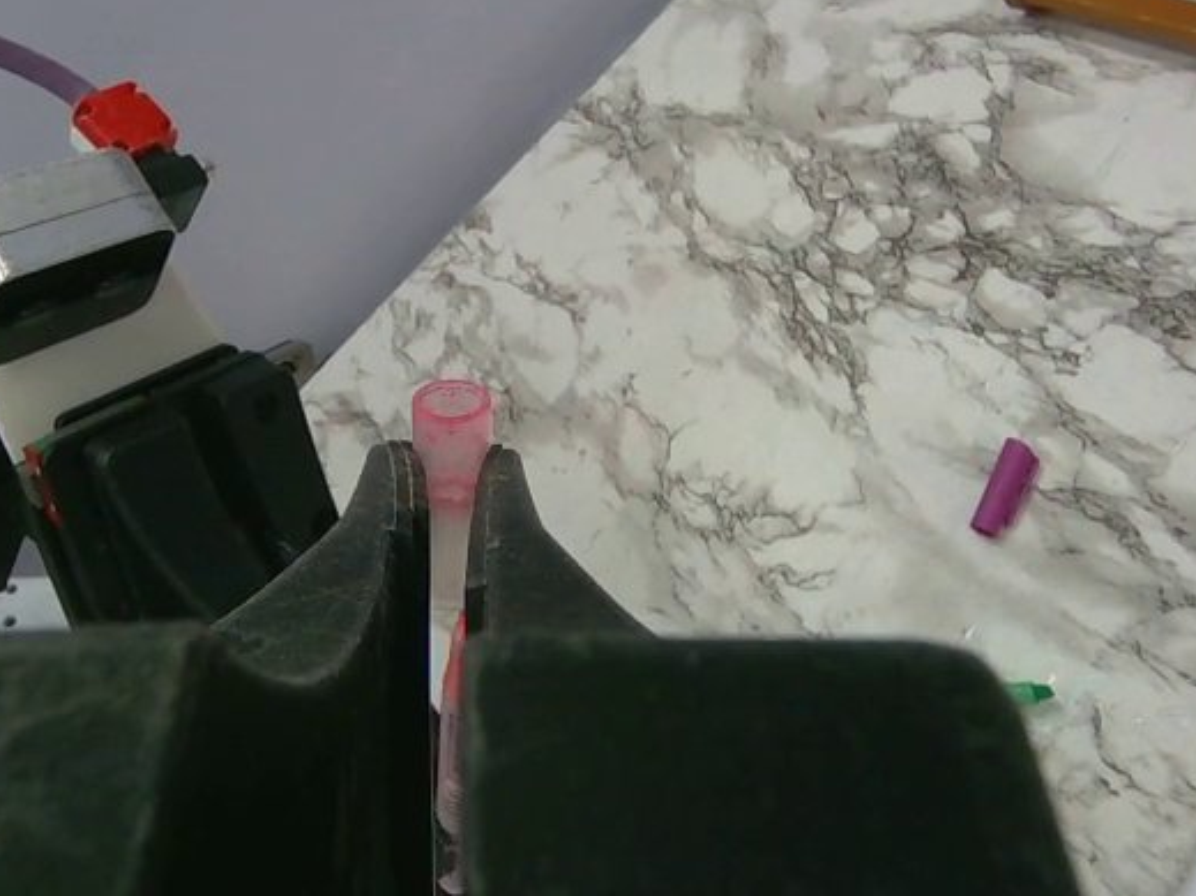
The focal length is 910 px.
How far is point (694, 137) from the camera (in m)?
0.609
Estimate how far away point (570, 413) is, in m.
0.547
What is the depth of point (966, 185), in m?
0.465
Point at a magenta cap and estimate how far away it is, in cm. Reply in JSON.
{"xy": [1017, 471], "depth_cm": 37.0}
